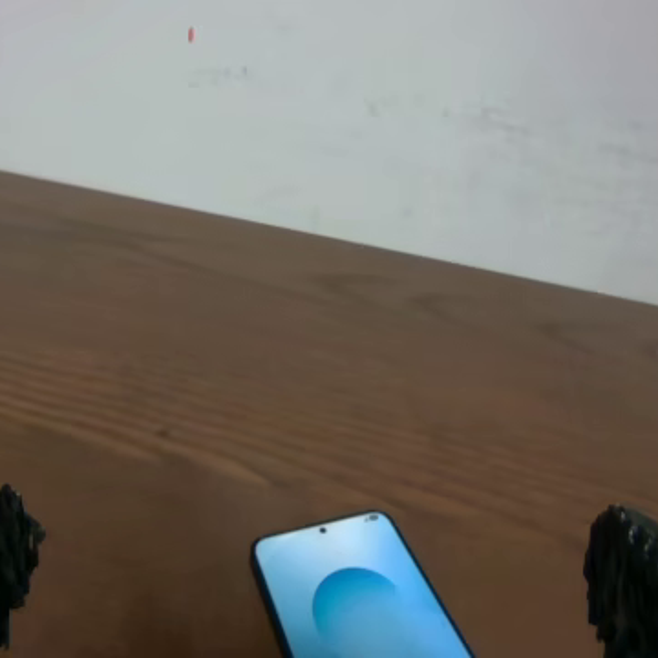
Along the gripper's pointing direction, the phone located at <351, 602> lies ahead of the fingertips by 109 millimeters.
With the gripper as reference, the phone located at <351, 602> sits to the right.
